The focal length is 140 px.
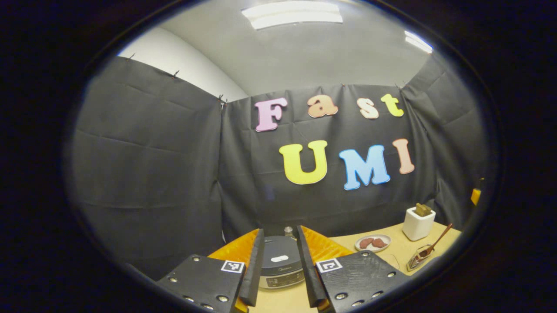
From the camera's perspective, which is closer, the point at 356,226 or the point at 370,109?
the point at 356,226

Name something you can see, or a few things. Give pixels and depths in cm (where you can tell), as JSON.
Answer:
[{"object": "plate", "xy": [372, 243], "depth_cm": 51.0}, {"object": "small bottle", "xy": [288, 231], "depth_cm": 65.8}, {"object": "rice cooker", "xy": [280, 263]}, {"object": "white chopstick holder", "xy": [418, 223]}, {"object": "small wire basket", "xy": [419, 257]}]

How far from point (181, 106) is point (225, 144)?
1.954 ft

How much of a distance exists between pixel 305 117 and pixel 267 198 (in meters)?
0.822

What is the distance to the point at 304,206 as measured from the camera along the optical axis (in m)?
0.921

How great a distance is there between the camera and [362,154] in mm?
896

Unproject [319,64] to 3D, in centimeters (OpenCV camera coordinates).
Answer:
(88.1, -224.1, 222.3)

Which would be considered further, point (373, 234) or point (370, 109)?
point (370, 109)

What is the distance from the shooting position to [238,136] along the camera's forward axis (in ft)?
4.150

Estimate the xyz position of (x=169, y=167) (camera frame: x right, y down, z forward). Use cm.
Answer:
(-74.4, 7.9, 73.6)

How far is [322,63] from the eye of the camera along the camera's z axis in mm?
2174

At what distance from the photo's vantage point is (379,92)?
1008mm

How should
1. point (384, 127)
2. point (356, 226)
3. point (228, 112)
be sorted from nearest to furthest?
point (356, 226), point (384, 127), point (228, 112)

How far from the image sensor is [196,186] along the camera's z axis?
908 mm

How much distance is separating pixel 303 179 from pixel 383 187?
63.0 centimetres

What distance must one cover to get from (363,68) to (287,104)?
242.3 centimetres

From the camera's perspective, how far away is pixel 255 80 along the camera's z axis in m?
2.988

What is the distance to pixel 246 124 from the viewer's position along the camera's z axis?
1.278 metres
